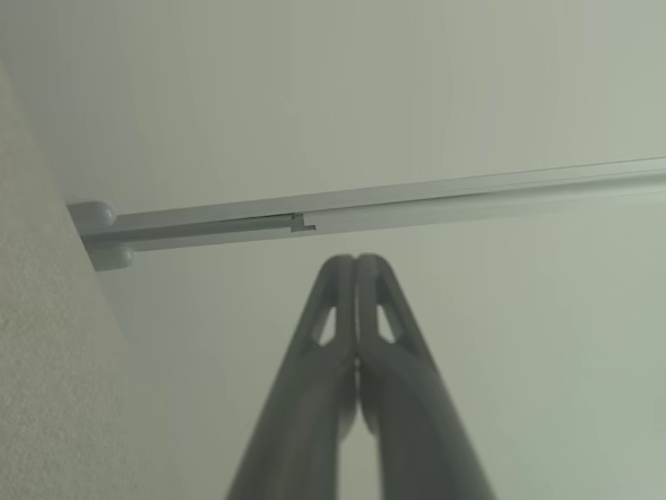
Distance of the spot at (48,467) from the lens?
around 11.3in
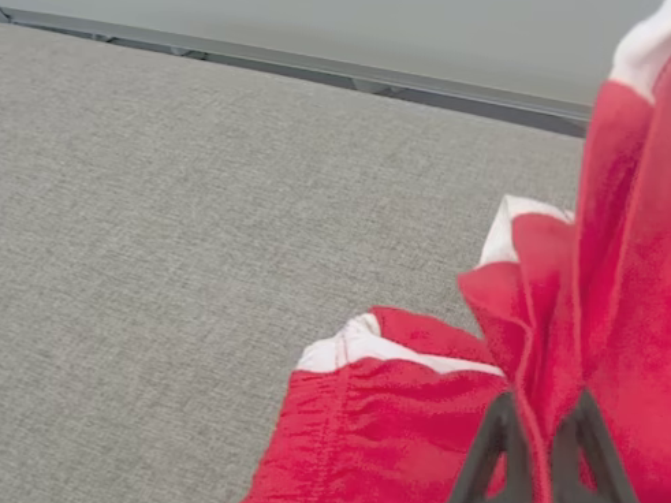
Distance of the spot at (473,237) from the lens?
around 9.2in
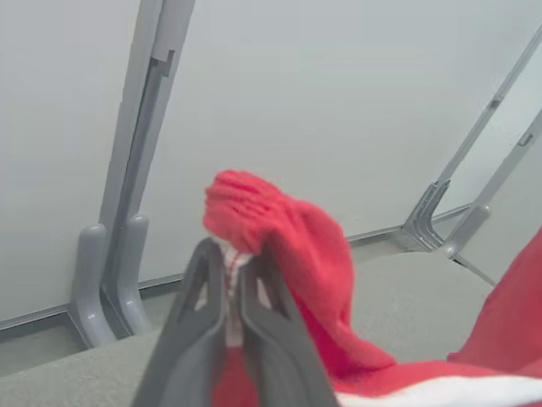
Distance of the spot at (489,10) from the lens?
around 35.7in
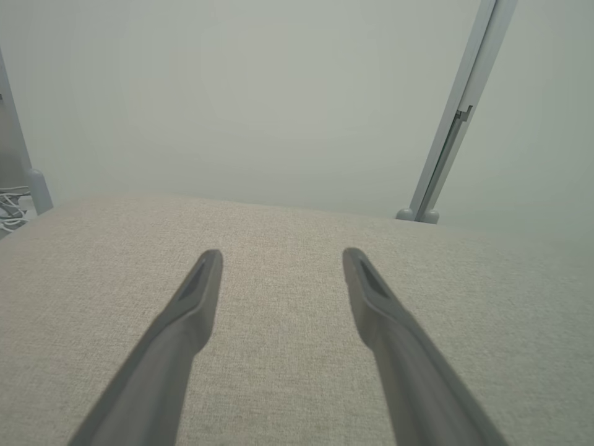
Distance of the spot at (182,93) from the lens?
around 24.3in
